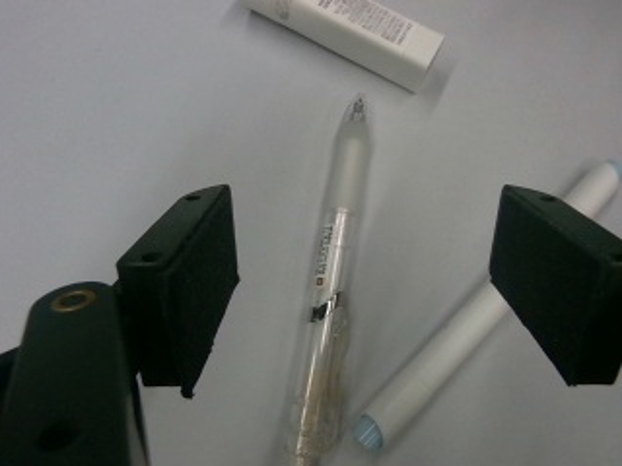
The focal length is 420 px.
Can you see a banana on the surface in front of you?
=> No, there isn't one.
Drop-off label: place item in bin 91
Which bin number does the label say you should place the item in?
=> Bin 91
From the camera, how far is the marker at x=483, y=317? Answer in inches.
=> 5.9 inches
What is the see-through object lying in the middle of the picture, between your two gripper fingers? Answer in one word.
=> Pen
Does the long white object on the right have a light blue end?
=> Yes, its lower end is light blue.
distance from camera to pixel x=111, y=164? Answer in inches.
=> 7.0 inches
